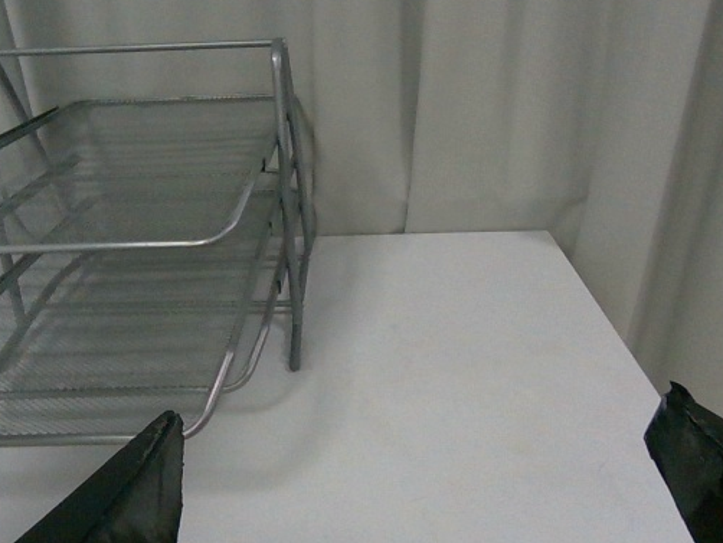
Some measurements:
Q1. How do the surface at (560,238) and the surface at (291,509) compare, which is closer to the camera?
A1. the surface at (291,509)

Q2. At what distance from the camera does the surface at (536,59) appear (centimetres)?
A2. 64cm

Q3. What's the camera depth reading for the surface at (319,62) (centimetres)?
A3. 63cm

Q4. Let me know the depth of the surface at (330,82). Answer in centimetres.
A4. 64cm

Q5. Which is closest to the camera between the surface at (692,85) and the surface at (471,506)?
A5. the surface at (471,506)

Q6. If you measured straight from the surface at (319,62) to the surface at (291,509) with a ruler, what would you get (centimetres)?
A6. 46cm

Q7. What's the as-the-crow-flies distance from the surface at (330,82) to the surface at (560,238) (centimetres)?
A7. 35cm

